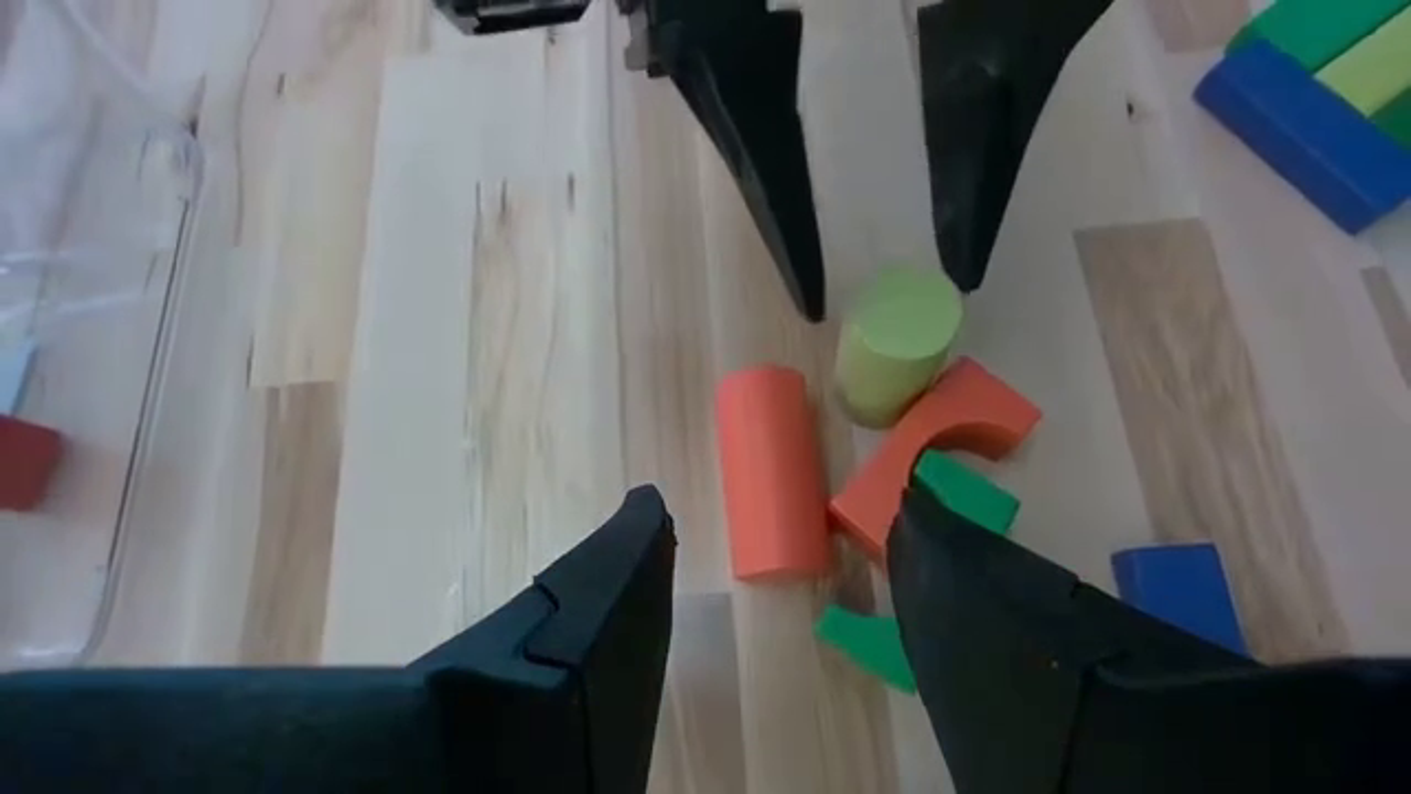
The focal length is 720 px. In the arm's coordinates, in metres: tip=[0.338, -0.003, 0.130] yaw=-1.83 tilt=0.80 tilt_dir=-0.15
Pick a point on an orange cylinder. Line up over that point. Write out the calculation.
Orange cylinder: at (766, 431)
Where the gripper would land: (792, 633)
Error right in the image ≈ -0.005 m
Error up in the image ≈ 0.053 m
Image right, in the arm's axes = (cos(yaw), sin(yaw)) = (cos(-1.83), sin(-1.83)) = (-0.256, -0.967)
Image up, in the arm's axes = (-sin(yaw), cos(yaw)) = (0.967, -0.256)
Move = error right × image right + error up × image up = -0.005 × (-0.256, -0.967) + 0.053 × (0.967, -0.256) = (0.053, -0.009) m
Goal = tip + move = (0.338, -0.003) + (0.053, -0.009) = (0.391, -0.012) m
Distance to move = √(0.053² + (-0.009)²) = 0.054 m
Lined up before the move (within 0.02 m)? 0.054 ≥ 0.02, so no
